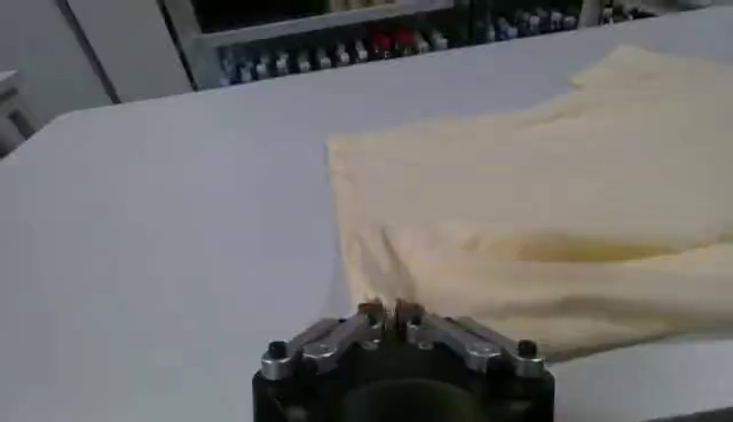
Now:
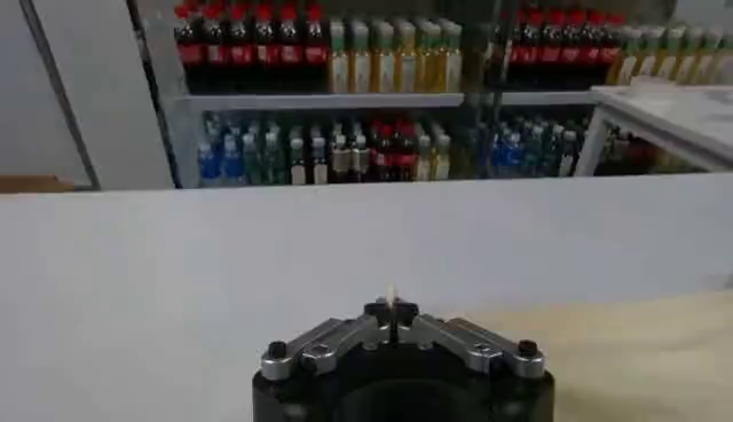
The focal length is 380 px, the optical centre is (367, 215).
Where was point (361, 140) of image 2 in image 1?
[363, 54]
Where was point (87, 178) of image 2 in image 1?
hidden
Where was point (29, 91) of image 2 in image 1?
[65, 57]
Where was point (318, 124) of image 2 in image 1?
[323, 46]
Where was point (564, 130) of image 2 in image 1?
[562, 16]
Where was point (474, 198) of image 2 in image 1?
[439, 64]
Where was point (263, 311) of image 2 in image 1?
[279, 142]
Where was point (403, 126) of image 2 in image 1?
[402, 36]
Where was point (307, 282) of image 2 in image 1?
[308, 125]
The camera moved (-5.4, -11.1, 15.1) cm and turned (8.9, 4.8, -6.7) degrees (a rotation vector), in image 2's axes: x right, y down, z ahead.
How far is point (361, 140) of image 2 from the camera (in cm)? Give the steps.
Same point in image 1: (363, 54)
Lens distortion: small
With the camera's turn undone = (363, 54) rotated by (-8.9, -4.8, 6.7) degrees = (347, 118)
Disparity in y = 118 - 140 = -22 px
Pixels from centre = 118 - 215 = -97 px
Depth = (focal length × move down - pixels from centre × move ahead) / disparity = (380 × (-11.1) - (-97) × 15.1) / (-22) = (-4218 - (-1464.7)) / (-22) = -2753.3 / (-22) = 125.2 cm
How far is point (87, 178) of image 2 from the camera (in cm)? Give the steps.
Same point in image 1: hidden, so can't triangulate
Depth ≈ 176.5 cm
